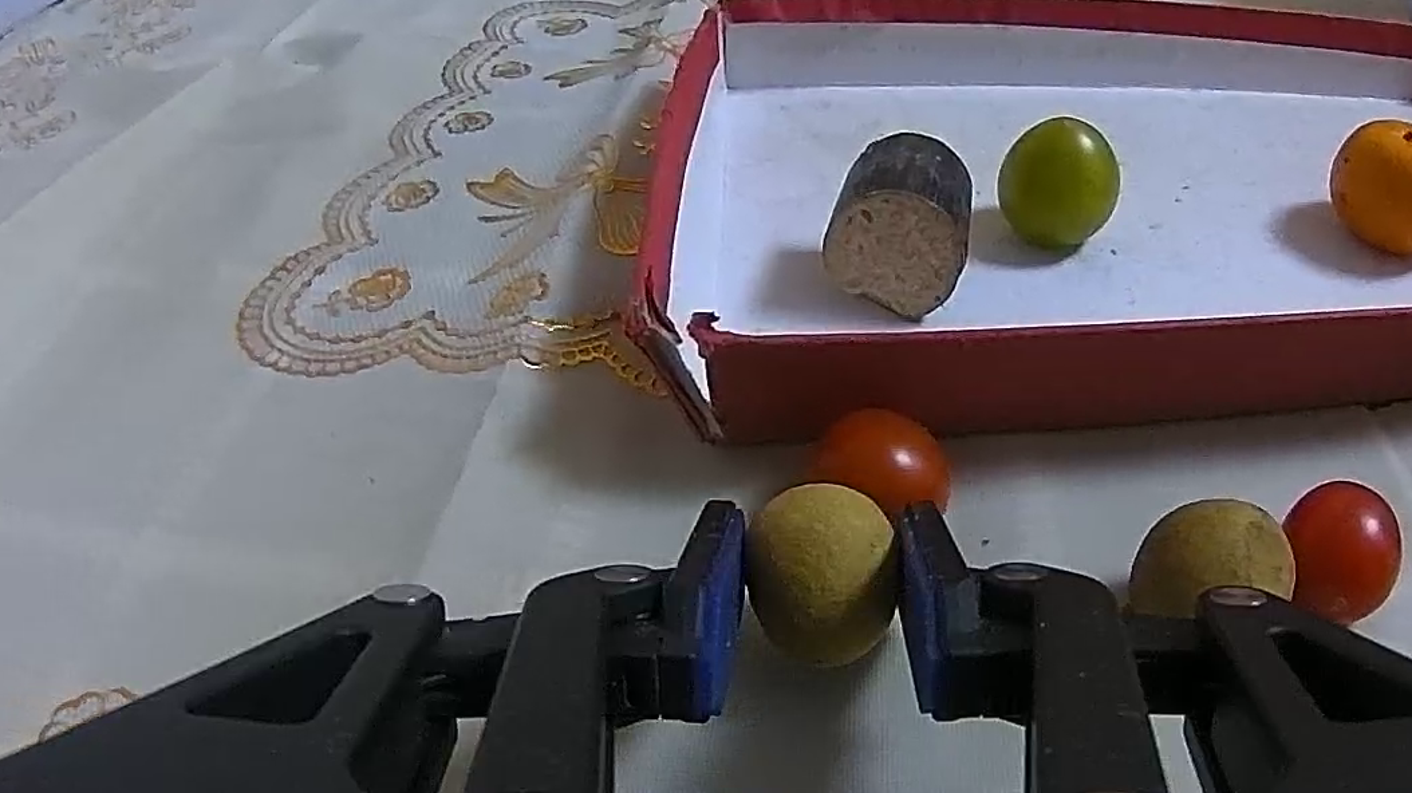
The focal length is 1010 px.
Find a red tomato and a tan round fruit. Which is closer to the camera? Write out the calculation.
Red tomato: pixel (879, 457), depth ≈ 17.5 cm
Tan round fruit: pixel (823, 591), depth ≈ 13.3 cm
Compare the depths: 13.3 < 17.5
Closer to the camera: tan round fruit
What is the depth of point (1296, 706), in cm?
7.1
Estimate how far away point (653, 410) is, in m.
0.21
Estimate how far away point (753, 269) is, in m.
0.26
